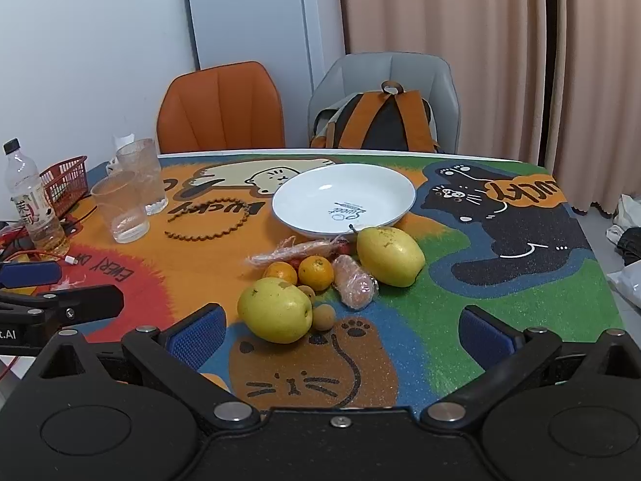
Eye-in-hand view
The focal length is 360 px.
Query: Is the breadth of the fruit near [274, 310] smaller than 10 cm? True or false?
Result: True
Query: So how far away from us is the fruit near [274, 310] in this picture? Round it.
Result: ~32 cm
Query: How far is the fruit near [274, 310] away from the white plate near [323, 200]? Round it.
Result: ~28 cm
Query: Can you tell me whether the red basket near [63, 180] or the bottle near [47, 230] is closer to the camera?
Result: The bottle
